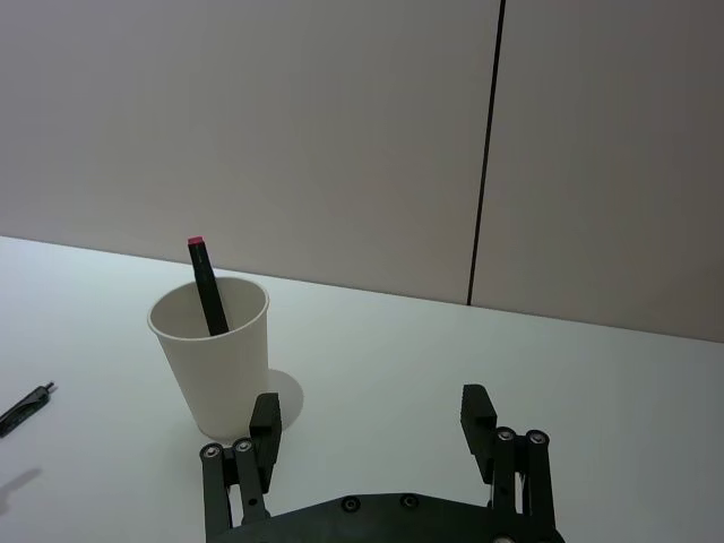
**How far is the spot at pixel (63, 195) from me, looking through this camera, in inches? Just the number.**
24.8

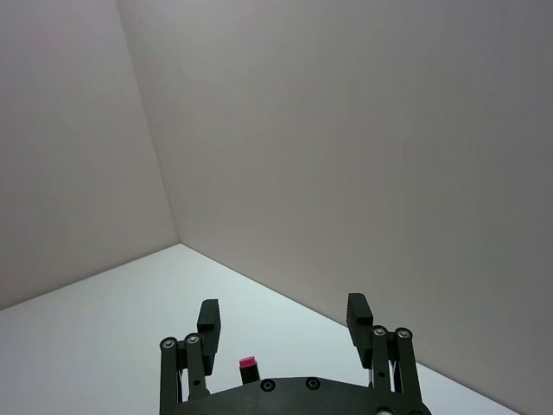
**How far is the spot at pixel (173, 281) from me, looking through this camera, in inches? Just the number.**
28.6

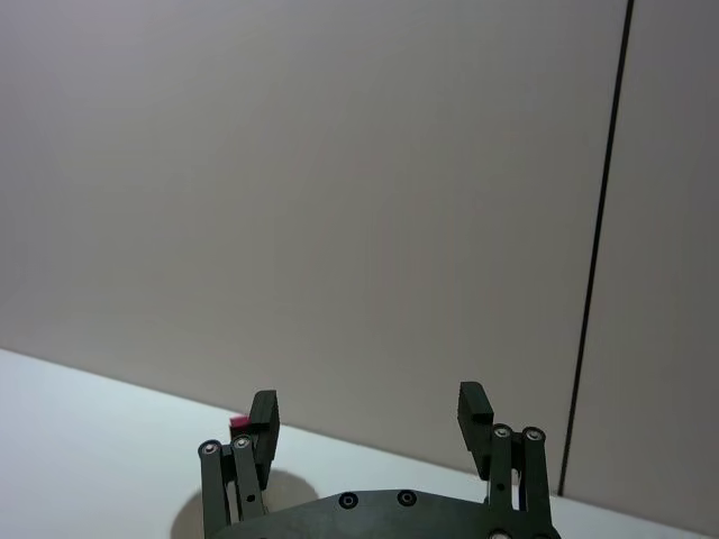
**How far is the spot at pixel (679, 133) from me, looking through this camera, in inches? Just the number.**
12.1

